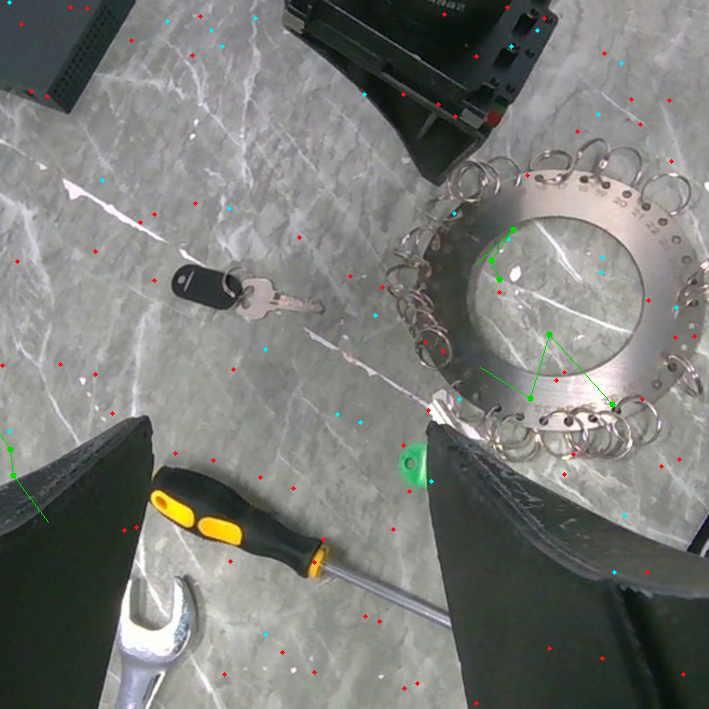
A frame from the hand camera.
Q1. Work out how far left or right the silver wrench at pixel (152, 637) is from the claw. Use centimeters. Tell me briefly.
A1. Something like 7.9 centimeters to the left.

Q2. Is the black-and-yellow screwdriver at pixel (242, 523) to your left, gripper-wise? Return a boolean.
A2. True

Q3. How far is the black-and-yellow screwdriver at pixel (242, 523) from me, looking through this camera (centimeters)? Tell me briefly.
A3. Approximately 32.2 centimeters.

